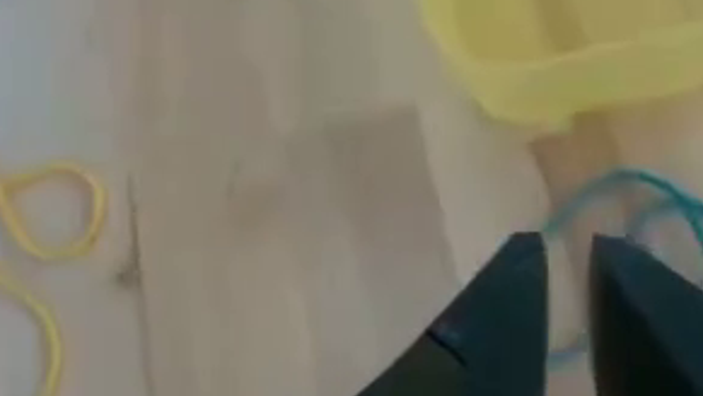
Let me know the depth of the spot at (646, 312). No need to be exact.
About 8 cm
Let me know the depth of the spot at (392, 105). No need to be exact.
About 24 cm
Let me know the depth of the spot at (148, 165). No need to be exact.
About 25 cm
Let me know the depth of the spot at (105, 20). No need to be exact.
About 26 cm
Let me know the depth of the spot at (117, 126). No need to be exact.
About 25 cm
